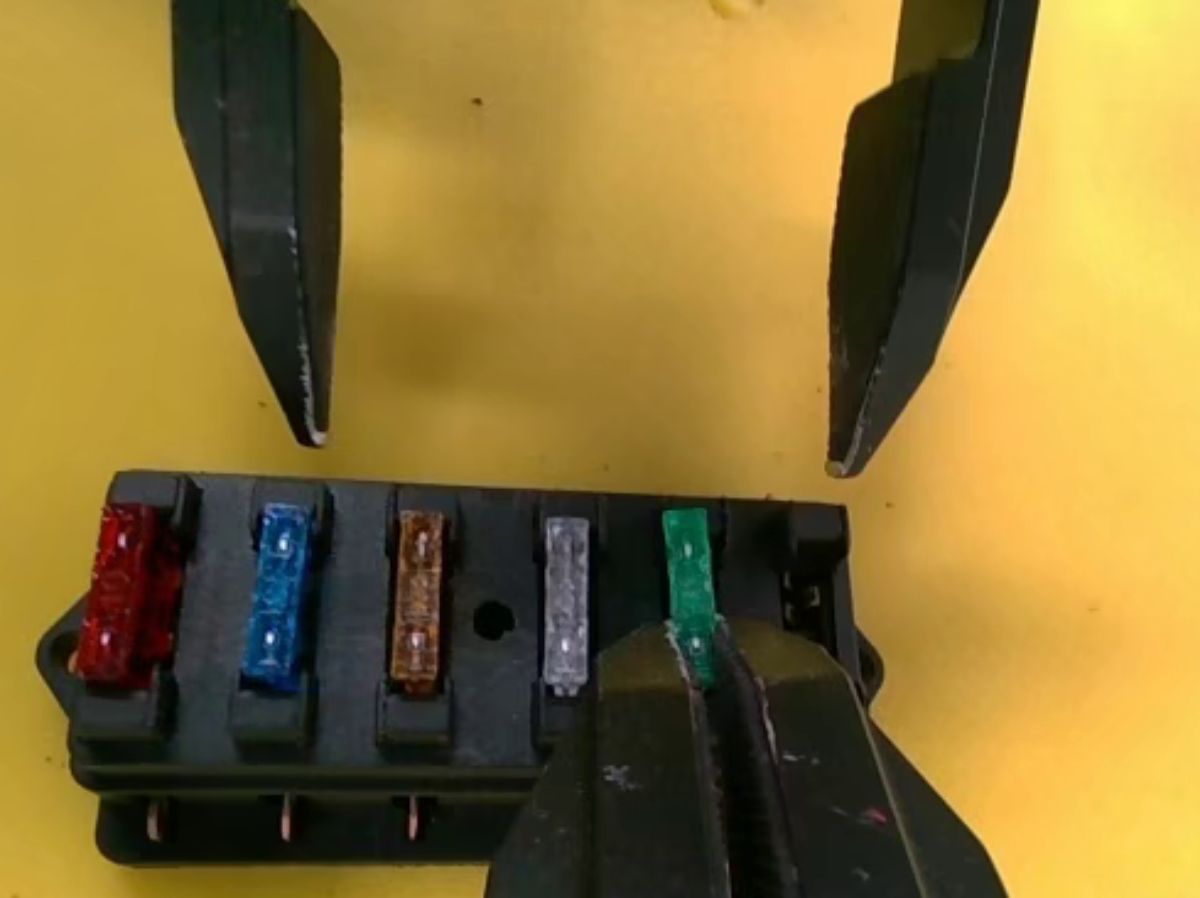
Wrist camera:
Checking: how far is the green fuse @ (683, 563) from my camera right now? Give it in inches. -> 4.4
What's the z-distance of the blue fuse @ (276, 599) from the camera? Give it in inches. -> 4.1
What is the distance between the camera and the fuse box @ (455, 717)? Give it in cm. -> 10.8
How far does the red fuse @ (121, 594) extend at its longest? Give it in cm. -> 2.0
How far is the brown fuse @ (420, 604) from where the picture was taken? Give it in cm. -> 10.6
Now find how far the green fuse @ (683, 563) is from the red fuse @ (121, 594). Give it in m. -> 0.060
